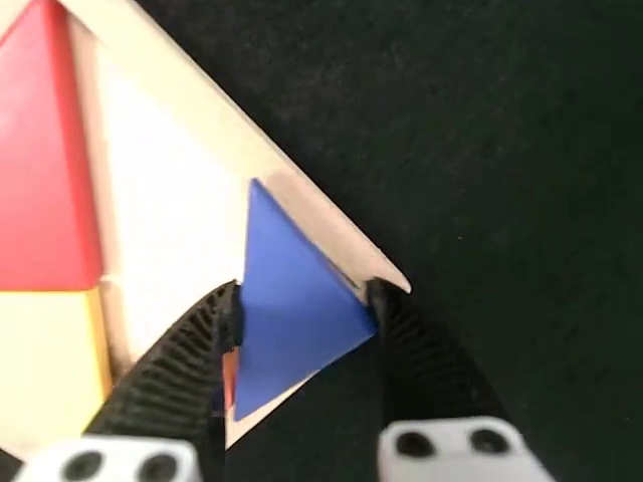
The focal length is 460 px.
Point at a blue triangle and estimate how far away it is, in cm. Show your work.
Location: (304, 316)
Edge pixels: (241, 299), (363, 306)
Size in the image = sqrt((363 - 241)**2 + (306 - 299)**2) = 122 px
Real size ~ 3.3 cm
Depth = focal length * real size / size in the image = 460 * 3.3 / 122 = 12.4 cm
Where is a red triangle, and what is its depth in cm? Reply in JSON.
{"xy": [50, 251], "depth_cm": 12.1}
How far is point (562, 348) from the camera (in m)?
0.15
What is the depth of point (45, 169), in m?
0.12
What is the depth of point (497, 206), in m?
0.13
